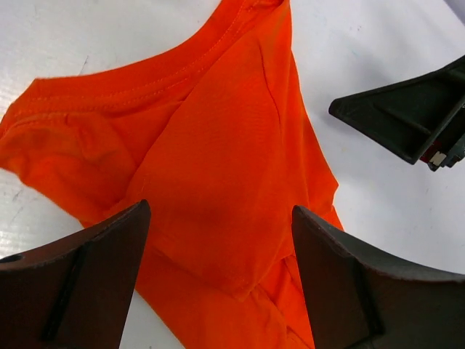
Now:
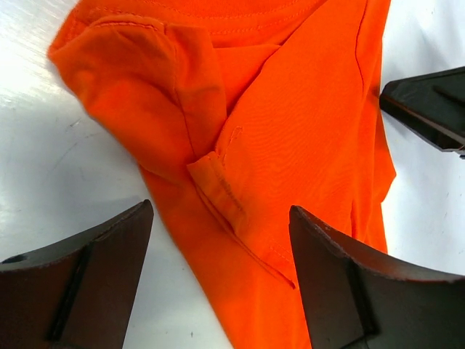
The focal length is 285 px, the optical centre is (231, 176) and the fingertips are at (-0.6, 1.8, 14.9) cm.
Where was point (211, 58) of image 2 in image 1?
[106, 132]
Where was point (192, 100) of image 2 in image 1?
[100, 164]
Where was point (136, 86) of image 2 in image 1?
[56, 160]
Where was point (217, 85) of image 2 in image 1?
[117, 149]
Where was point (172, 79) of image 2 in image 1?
[79, 152]
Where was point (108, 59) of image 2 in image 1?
[28, 147]
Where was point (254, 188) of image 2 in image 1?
[180, 221]
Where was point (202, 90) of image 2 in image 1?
[105, 155]
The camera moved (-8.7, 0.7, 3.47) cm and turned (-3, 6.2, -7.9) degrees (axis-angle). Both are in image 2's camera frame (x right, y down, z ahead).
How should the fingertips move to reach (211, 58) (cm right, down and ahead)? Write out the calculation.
Same point in image 1: (106, 132)
Lens distortion: small
Corrected for the turn = (106, 132) rotated by (3, -6.2, 7.9) degrees = (75, 94)
Shift in x = 75 - 211 = -136 px
Pixels from centre = 75 - 231 = -156 px
Depth = (focal length * move right - pixels from centre * move ahead) / shift = (285 * (-8.7) - (-156) * 3.47) / (-136) = (-2479.5 - (-541.32)) / (-136) = -1938.18 / (-136) = 14.3 cm
Right of the camera = (x - centre x) * depth / focal length = (211 - 231) * 14.3 / 285 = -1.0 cm
Down from the camera = (y - centre y) * depth / focal length = (58 - 176) * 14.3 / 285 = -5.9 cm
Offset = (right, down, depth) - fingertips = (-1.0, -5.9, 14.3) - (-0.6, 1.8, 14.9) = (-0.4, -7.7, -0.6) cm
Would the fingertips close on that exact spot? no
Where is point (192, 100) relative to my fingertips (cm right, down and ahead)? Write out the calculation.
Same point in image 1: (100, 164)
Lens distortion: small
Corrected for the turn = (100, 164) rotated by (3, -6.2, 7.9) degrees = (64, 127)
Shift in x = 64 - 192 = -128 px
Pixels from centre = 64 - 231 = -167 px
Depth = (focal length * move right - pixels from centre * move ahead) / shift = (285 * (-8.7) - (-167) * 3.47) / (-128) = (-2479.5 - (-579.49)) / (-128) = -1900.01 / (-128) = 14.8 cm
Right of the camera = (x - centre x) * depth / focal length = (192 - 231) * 14.8 / 285 = -2.0 cm
Down from the camera = (y - centre y) * depth / focal length = (100 - 176) * 14.8 / 285 = -3.9 cm
Offset = (right, down, depth) - fingertips = (-2.0, -3.9, 14.8) - (-0.6, 1.8, 14.9) = (-1.4, -5.7, -0.1) cm
Would the fingertips close on that exact spot? no
